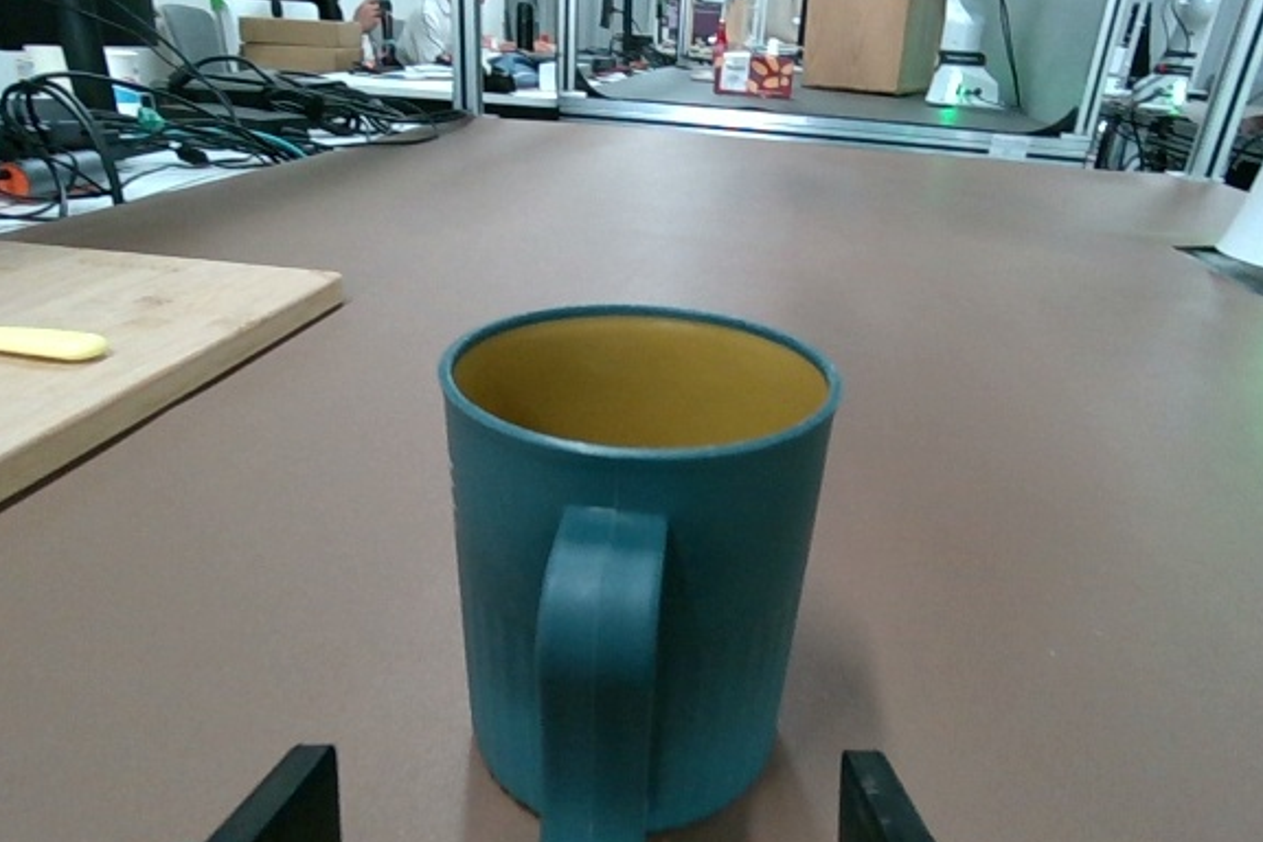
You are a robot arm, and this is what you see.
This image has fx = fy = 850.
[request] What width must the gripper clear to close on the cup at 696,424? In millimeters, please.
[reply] 69 millimeters.
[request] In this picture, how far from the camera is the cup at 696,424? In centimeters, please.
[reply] 21.1 centimeters.
